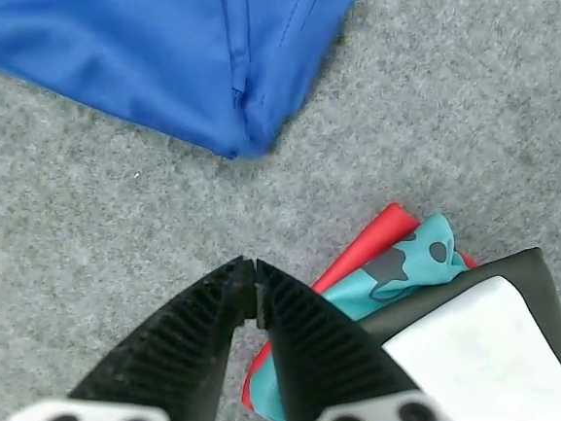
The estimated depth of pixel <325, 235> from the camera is 24.7 cm.
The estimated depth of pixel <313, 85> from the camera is 22.7 cm.
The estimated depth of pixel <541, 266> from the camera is 23.0 cm.
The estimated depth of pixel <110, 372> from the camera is 8.6 cm.
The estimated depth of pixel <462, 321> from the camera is 21.2 cm.
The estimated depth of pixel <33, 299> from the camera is 23.8 cm.
